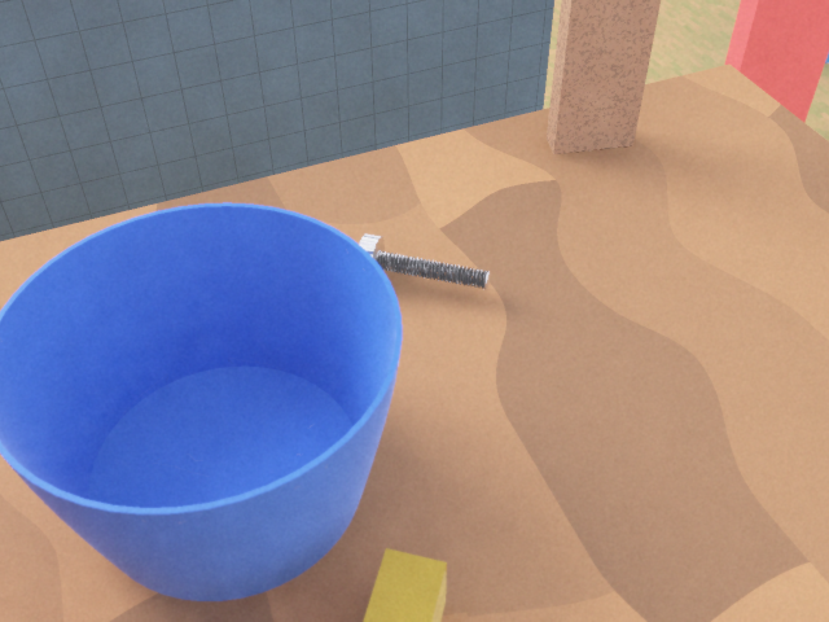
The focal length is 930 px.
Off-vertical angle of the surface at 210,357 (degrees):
14
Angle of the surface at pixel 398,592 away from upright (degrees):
90
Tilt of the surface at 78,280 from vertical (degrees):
9
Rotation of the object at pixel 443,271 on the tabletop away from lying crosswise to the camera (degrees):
16
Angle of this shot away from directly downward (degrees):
45
